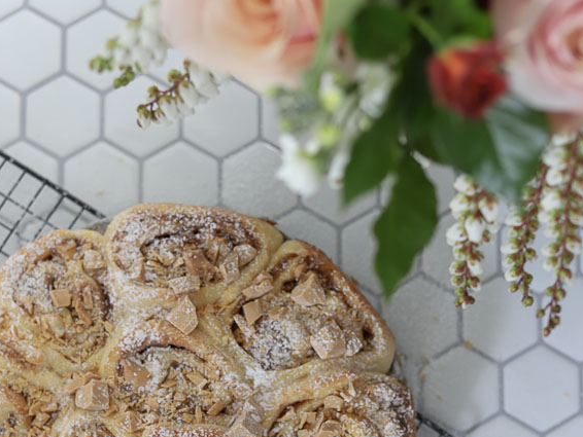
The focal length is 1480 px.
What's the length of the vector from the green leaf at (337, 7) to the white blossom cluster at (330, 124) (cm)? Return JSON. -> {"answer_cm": 4.3}
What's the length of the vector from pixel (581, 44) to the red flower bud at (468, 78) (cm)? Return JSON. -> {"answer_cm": 4.4}
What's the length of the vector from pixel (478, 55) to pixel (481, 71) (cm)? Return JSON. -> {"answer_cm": 0.6}
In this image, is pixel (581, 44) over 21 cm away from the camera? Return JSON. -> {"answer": true}
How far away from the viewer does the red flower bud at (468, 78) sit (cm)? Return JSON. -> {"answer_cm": 48.9}
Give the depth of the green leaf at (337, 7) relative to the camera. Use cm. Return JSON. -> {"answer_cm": 49.3}
